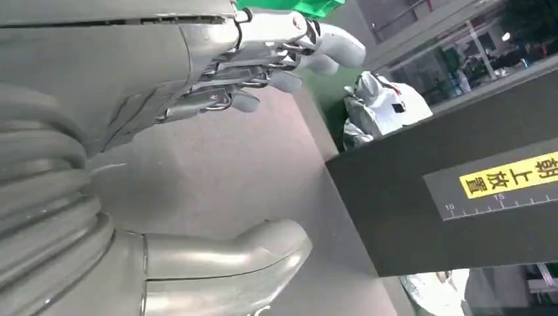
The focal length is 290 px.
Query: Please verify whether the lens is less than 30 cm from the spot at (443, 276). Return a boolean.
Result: False
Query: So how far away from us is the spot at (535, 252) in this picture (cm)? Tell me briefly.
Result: The spot at (535, 252) has a depth from the camera of 26 cm.
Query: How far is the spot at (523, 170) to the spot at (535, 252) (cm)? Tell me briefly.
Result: A string stretched from the spot at (523, 170) to the spot at (535, 252) would measure 8 cm.
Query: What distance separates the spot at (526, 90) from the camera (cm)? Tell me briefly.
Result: Measured from the camera, the spot at (526, 90) is 23 cm away.
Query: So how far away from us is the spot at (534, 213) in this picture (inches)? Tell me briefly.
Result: The z-distance from the camera to the spot at (534, 213) is 10 in.
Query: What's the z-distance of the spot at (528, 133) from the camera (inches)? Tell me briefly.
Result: The range from the camera to the spot at (528, 133) is 9 in.
